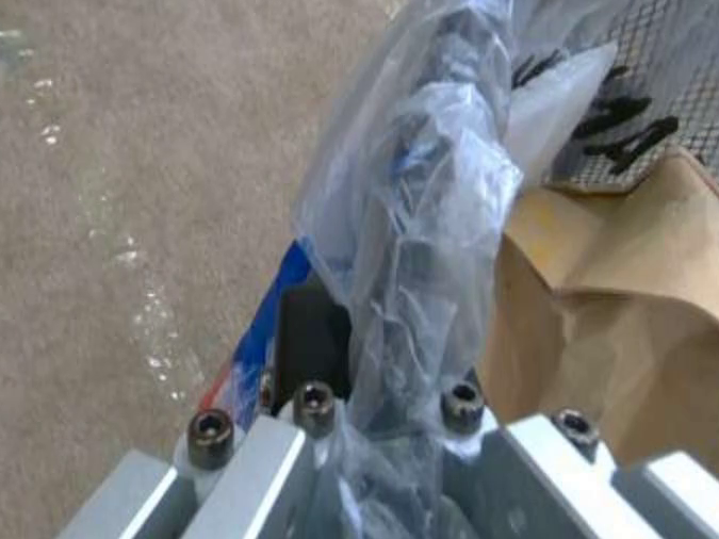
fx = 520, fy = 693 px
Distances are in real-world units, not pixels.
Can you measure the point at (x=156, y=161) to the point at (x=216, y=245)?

0.10 meters

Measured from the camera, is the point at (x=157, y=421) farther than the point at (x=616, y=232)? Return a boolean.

True

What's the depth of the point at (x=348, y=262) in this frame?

0.12 meters

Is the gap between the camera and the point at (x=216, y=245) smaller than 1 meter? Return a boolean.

True

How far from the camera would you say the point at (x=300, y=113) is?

0.68 meters

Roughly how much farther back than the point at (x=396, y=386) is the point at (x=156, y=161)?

0.45 meters

